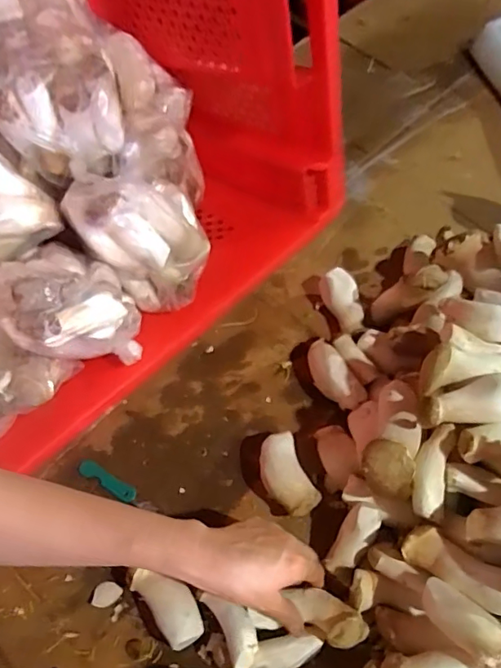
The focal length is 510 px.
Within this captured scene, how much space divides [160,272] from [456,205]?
45.4cm

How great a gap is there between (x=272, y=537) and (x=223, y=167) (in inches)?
22.11

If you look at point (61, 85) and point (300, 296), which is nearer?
point (61, 85)

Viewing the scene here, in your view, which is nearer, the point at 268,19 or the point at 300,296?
the point at 268,19

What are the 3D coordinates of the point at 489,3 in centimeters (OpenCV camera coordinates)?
(44.7, -55.4, 111.0)

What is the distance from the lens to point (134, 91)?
743 mm

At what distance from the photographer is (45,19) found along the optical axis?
628 millimetres

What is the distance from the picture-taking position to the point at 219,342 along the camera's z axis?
2.166ft

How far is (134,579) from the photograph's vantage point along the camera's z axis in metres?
0.449

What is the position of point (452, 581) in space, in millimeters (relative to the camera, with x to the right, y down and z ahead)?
(172, 212, 380)

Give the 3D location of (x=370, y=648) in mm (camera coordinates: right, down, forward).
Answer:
(116, 304, 421)

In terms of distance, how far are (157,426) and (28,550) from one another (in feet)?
0.743

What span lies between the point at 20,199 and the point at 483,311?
484 mm

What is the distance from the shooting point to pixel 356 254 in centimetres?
75.0

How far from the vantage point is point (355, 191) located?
0.829m

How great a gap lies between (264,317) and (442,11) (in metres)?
0.735

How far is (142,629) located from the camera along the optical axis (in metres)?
0.446

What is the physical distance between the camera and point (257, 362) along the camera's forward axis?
0.641 metres

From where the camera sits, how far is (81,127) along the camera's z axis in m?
0.637

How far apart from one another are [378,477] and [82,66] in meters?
0.501
